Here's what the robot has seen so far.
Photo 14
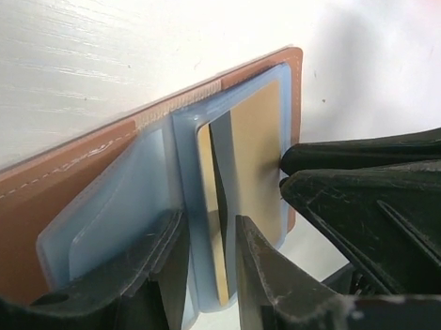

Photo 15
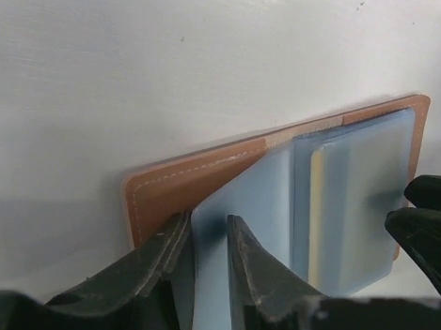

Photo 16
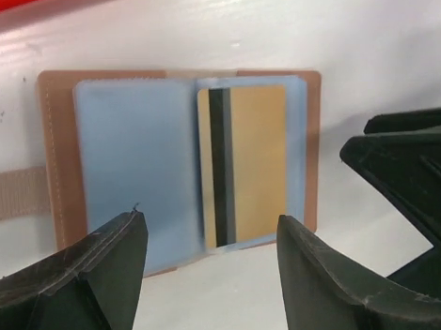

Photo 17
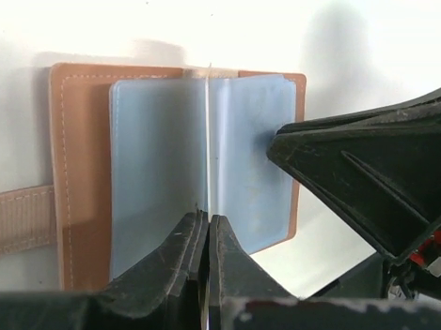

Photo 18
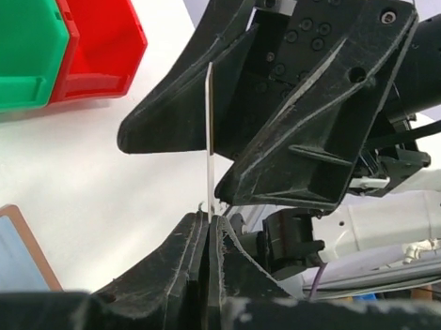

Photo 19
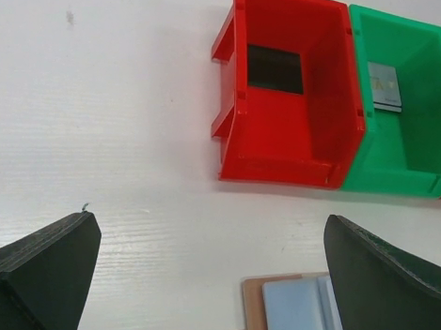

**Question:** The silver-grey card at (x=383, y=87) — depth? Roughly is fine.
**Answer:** around 470 millimeters

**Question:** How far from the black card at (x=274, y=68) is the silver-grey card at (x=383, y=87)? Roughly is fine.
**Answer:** around 135 millimeters

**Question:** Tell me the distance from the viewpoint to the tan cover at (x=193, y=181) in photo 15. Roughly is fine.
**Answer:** around 151 millimeters

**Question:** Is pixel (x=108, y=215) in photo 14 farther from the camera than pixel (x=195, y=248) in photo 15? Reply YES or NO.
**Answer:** NO

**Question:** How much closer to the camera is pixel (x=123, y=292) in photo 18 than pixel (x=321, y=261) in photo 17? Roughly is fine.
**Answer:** 242 millimeters

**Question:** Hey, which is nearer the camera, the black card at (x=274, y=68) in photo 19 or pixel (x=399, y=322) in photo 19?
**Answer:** pixel (x=399, y=322) in photo 19

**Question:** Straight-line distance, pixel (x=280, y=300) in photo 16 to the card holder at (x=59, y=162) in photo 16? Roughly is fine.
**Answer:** around 170 millimeters

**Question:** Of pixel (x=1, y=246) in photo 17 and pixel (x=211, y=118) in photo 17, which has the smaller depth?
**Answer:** pixel (x=1, y=246) in photo 17

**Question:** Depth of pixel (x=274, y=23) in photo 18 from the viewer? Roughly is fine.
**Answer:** around 220 millimeters

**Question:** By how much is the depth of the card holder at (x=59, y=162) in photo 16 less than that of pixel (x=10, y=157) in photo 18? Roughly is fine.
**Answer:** 146 millimeters

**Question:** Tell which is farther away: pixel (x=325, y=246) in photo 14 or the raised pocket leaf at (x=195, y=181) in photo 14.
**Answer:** pixel (x=325, y=246) in photo 14

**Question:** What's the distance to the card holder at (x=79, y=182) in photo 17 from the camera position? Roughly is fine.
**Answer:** around 149 millimeters

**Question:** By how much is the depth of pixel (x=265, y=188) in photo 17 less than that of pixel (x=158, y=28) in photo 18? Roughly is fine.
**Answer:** 415 millimeters

